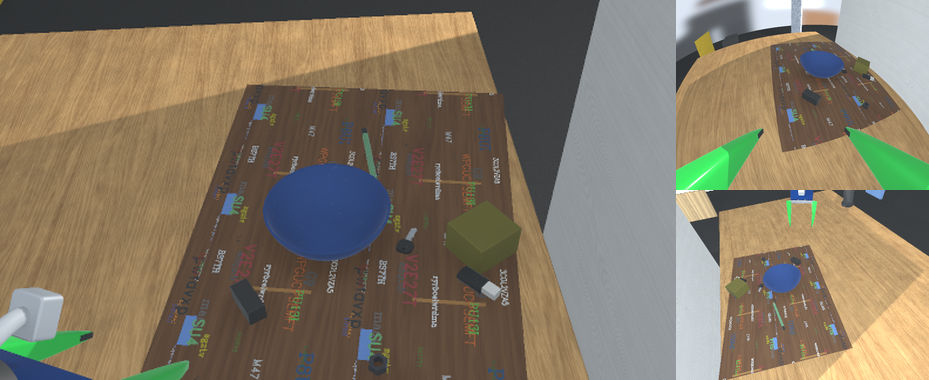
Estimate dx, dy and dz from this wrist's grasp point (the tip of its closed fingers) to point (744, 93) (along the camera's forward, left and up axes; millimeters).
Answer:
(187, 183, 49)

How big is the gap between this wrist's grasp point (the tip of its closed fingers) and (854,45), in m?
0.880

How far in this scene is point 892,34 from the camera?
438 mm

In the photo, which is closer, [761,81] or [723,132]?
[723,132]

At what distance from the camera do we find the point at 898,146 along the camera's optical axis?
20.5cm

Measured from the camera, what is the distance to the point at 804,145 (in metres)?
0.223

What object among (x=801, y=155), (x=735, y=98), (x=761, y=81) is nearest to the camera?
(x=801, y=155)

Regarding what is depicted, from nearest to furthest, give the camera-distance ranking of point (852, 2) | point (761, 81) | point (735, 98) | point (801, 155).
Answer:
point (801, 155) < point (735, 98) < point (761, 81) < point (852, 2)

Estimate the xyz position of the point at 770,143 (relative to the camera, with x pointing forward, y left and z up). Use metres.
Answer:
(0.221, 0.072, -0.106)

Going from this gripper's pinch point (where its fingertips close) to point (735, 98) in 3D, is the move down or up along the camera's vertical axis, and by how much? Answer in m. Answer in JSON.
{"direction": "up", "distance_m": 0.033}

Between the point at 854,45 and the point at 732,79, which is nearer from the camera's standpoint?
the point at 732,79

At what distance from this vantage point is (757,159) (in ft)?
0.635

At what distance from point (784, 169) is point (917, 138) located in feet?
1.400

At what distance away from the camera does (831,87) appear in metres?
0.350

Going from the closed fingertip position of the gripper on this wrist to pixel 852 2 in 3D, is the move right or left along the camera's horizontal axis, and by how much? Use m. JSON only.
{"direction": "right", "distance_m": 0.384}

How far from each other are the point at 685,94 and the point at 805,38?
75.8 centimetres

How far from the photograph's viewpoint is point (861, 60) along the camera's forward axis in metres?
0.411

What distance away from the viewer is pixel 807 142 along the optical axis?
0.228 meters

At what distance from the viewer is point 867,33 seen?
60.9cm

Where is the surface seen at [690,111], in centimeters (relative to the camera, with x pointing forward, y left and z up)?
(24.7, 39.5, -5.9)

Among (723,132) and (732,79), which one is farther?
(732,79)

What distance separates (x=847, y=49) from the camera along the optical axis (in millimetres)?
861

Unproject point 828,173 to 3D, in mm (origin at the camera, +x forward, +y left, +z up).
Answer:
(180, -53, -157)

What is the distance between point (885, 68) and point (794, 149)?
28.51 inches

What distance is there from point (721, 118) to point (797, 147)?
0.225 meters

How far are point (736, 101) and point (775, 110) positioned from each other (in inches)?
5.17

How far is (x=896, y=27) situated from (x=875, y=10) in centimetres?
19.3
